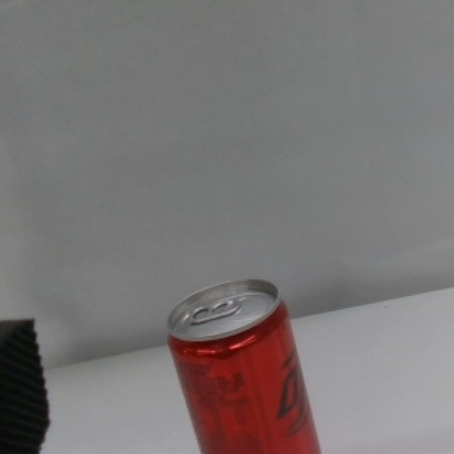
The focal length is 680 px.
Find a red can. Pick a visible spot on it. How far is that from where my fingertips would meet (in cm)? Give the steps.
Where the fingertips would meet: at (338, 369), depth ~ 11.9 cm
Red can: at (233, 340), depth ~ 29.4 cm
Ahead = object depth - fingertip depth = 29.4 - 11.9 = 17.5 cm
Right of the fingertips ~ -3.4 cm
Down from the fingertips ~ 3.5 cm
Distance = sqrt(ahead**2 + right**2 + down**2) = sqrt(17.5**2 + (-3.4)**2 + 3.5**2) = 18.2 cm
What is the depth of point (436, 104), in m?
0.59
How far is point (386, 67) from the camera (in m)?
0.58
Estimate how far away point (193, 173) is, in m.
0.59
